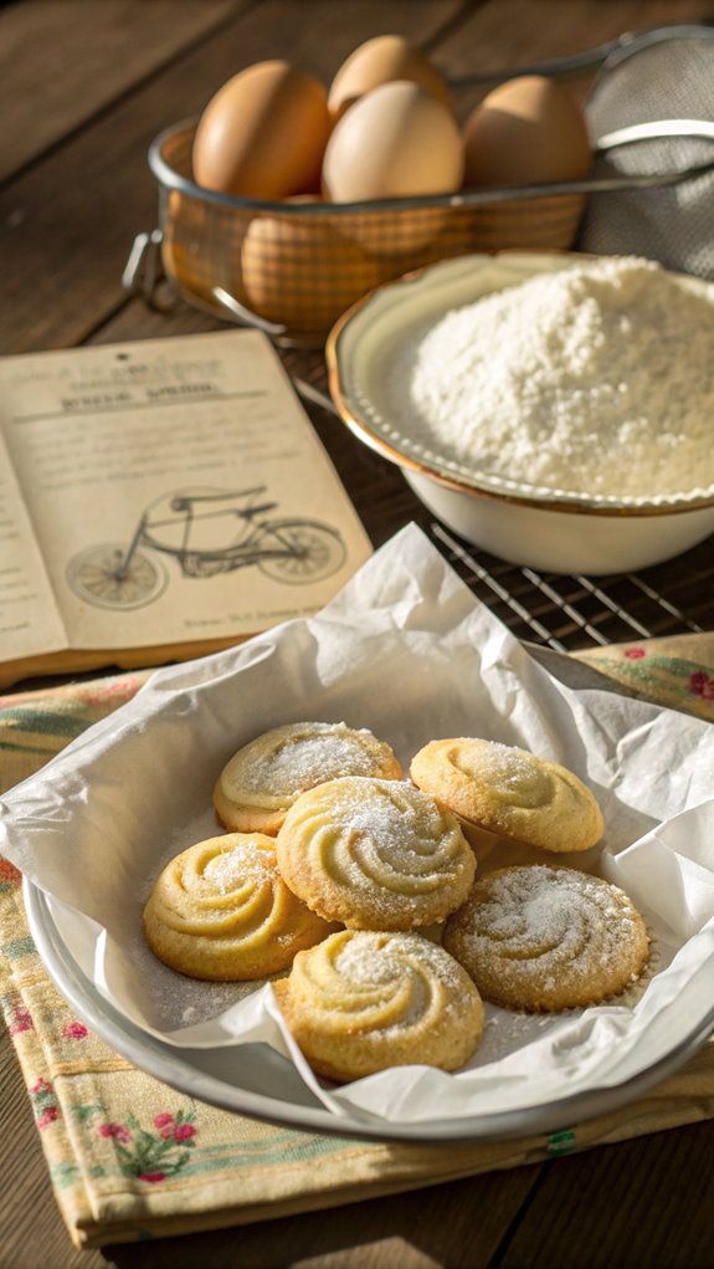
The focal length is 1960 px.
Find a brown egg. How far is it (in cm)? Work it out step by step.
Pixel: (395, 164)
Edges: (385, 254), (401, 80)
Size in pixels = sqrt((401 - 385)^2 + (254 - 80)^2) = 175 px
Real size ≈ 6.1 cm
Depth = focal length * real size / size in pixels = 1960 * 6.1 / 175 = 68.3 cm
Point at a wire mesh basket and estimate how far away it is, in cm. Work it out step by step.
Pixel: (328, 240)
Edges: (160, 247), (575, 233)
Size in pixels = sqrt((575 - 160)^2 + (247 - 233)^2) = 415 px
Real size ≈ 14.6 cm
Depth = focal length * real size / size in pixels = 1960 * 14.6 / 415 = 69.0 cm
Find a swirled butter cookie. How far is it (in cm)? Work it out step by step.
Pixel: (379, 1004)
Edges: (276, 993), (481, 1012)
Size in pixels = sqrt((481 - 276)^2 + (1012 - 993)^2) = 206 px
Real size ≈ 4.7 cm
Depth = focal length * real size / size in pixels = 1960 * 4.7 / 206 = 44.7 cm
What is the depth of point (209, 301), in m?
0.72
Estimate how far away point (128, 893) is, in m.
0.49
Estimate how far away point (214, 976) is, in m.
0.47
